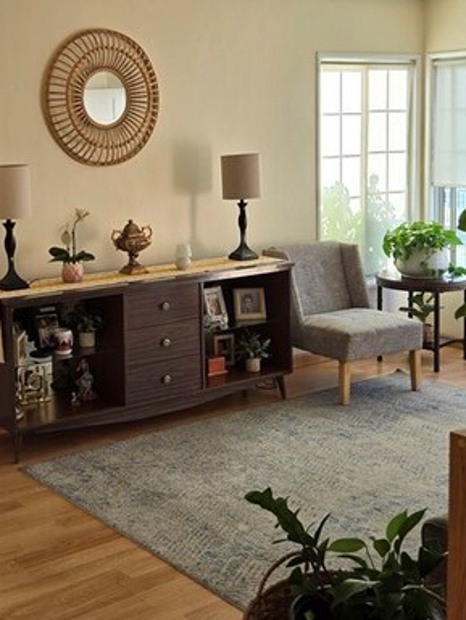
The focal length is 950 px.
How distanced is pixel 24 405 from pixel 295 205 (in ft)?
7.91

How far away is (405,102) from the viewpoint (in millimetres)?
7019

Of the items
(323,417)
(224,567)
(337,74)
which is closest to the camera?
(224,567)

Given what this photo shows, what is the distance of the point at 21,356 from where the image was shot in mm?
4801

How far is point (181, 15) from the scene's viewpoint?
215 inches

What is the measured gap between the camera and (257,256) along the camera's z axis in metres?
5.77

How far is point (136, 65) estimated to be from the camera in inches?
208

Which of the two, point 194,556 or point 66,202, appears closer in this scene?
point 194,556

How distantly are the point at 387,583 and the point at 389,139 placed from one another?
18.0 feet

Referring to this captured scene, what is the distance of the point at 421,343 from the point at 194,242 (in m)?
1.48

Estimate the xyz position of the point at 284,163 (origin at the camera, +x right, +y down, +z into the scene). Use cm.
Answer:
(34, -97, 621)

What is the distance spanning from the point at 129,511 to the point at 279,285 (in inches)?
81.7

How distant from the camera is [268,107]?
6033 mm

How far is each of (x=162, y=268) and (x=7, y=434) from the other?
1.26m

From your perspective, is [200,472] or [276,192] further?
[276,192]

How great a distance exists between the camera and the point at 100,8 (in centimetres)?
509

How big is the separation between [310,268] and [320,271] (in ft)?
0.26

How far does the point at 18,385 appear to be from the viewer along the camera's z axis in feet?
15.8

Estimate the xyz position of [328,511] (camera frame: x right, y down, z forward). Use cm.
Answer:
(39, 83, 408)

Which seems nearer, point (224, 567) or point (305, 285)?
point (224, 567)

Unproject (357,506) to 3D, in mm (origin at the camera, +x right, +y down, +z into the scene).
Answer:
(513, 818, 4146)

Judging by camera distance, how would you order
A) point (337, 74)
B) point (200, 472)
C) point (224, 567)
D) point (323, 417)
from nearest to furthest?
1. point (224, 567)
2. point (200, 472)
3. point (323, 417)
4. point (337, 74)

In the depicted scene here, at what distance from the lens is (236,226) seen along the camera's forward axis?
599 centimetres
